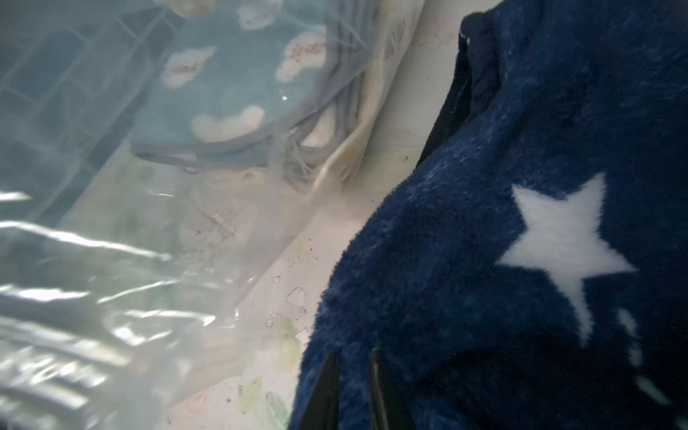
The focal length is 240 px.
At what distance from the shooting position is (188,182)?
362 millimetres

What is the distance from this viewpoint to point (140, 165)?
0.42 metres

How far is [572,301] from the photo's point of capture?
12.7 cm

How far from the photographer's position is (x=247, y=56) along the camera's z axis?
24.6 cm

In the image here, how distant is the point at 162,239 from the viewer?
0.34m

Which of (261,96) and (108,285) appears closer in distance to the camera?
(261,96)

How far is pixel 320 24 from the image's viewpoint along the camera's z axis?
223 millimetres

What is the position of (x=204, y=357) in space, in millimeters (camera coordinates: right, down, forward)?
(-156, 138, 264)

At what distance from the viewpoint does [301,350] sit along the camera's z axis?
0.23 m

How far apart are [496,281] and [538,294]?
0.02 meters

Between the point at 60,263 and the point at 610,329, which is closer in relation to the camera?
the point at 610,329

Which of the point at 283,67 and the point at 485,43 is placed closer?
the point at 485,43

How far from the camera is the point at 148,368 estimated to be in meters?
0.28

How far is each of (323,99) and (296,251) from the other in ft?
0.48

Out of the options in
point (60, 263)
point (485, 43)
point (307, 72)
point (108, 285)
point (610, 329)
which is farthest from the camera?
point (60, 263)

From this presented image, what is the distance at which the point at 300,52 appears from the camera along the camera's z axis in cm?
21.8

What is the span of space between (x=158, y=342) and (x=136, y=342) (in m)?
0.04

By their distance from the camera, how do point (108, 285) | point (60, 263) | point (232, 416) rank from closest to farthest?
1. point (232, 416)
2. point (108, 285)
3. point (60, 263)

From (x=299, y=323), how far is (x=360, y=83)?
225 millimetres

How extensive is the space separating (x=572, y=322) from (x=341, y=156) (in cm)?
18.5

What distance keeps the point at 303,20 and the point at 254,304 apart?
27.3 cm

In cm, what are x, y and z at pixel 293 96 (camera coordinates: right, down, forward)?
(-4.7, -10.3, 21.1)

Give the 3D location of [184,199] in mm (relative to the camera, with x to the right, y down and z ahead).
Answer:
(-239, -32, 354)
